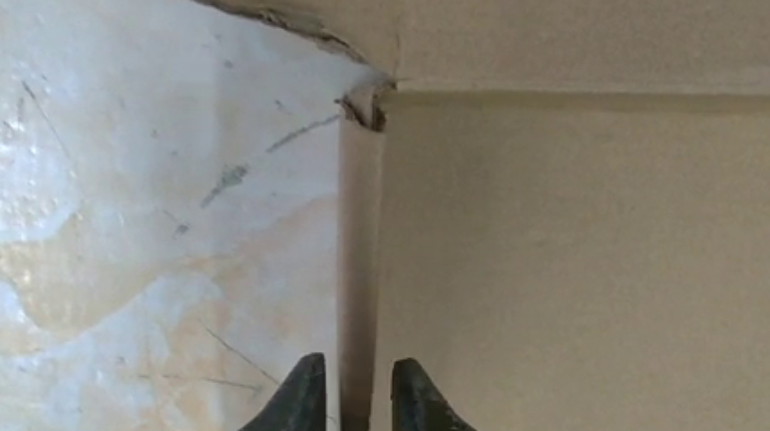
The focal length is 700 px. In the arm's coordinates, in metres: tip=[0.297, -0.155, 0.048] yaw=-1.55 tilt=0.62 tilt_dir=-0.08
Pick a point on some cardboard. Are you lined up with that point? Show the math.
Cardboard: pixel (650, 251)
Spot straight below the gripper: (361, 334)
Error right in the image ≈ 0.073 m
Error up in the image ≈ 0.020 m
Image right, in the arm's axes = (cos(yaw), sin(yaw)) = (cos(-1.55), sin(-1.55)) = (0.021, -1.000)
Image up, in the arm's axes = (-sin(yaw), cos(yaw)) = (1.000, 0.021)
Move = error right · image right + error up · image up = 0.073 · (0.021, -1.000) + 0.020 · (1.000, 0.021) = (0.022, -0.073) m
Goal = tip + move = (0.297, -0.155) + (0.022, -0.073) = (0.319, -0.228) m
Distance to move = √(0.022² + (-0.073)²) = 0.076 m
Lined up (within 0.02 m)? 0.076 ≥ 0.02, so no
